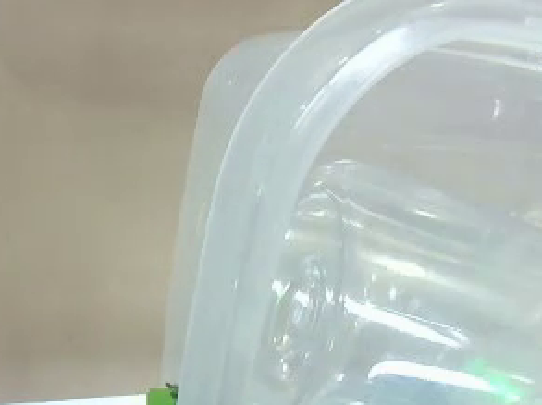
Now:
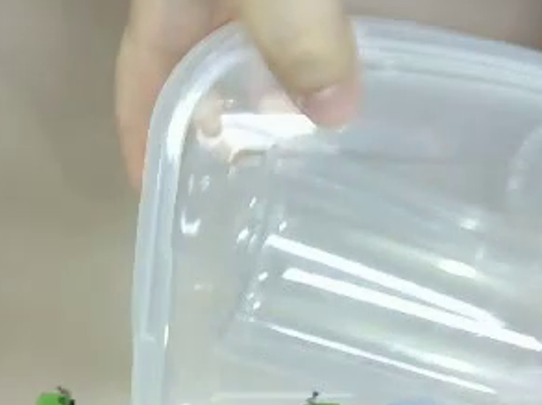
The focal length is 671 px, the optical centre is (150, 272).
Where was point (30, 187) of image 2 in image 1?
out of view
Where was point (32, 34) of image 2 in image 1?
out of view
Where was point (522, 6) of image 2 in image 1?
out of view
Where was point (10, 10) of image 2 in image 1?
out of view
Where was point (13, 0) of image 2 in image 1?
out of view
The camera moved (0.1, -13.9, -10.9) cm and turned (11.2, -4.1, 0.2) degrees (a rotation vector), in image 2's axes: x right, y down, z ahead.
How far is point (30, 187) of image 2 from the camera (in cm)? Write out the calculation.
In image 1: out of view, so can't triangulate
Depth by eye ≈ 37.4 cm
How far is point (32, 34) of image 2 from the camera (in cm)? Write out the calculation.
In image 1: out of view, so can't triangulate
Depth by eye ≈ 34.7 cm
